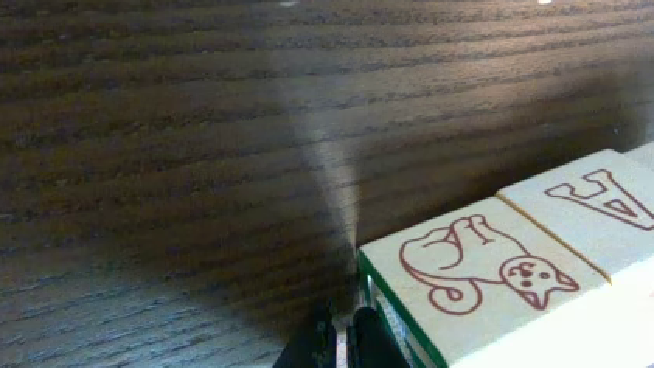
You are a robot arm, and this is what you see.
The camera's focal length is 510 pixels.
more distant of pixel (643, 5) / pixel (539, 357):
Pixel (643, 5)
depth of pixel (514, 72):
3.6 inches
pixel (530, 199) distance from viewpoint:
3.9 inches
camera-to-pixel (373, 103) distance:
3.2 inches
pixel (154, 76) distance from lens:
2.5 inches
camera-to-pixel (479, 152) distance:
3.8 inches
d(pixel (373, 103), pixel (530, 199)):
1.6 inches
